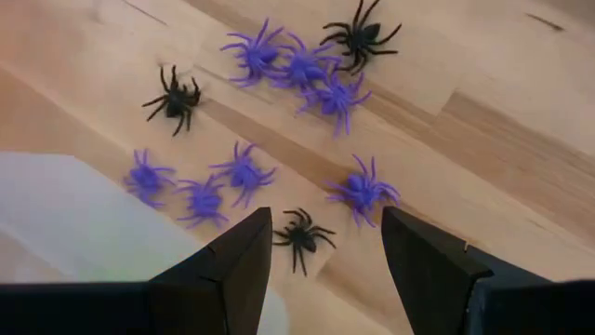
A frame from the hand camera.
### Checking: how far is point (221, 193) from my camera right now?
~161mm

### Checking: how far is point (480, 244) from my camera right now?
~138mm

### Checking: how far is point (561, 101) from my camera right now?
~124mm

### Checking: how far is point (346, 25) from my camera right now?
~137mm

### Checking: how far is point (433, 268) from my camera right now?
~72mm

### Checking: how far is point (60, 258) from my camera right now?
~189mm

